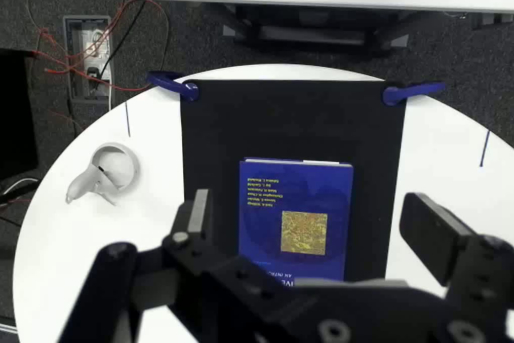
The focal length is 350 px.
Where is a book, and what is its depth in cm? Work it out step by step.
Position in the image: (295, 191)
Opposite edges: (238, 220), (347, 225)
Span in the image = √((347 − 238)² + (225 − 220)²) = 109 px
Physical span ≈ 18.1 cm
Depth = focal length × physical span / span in the image = 350 × 18.1 / 109 = 58.1 cm
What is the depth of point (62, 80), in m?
1.453
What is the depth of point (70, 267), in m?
0.739
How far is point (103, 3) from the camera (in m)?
1.354
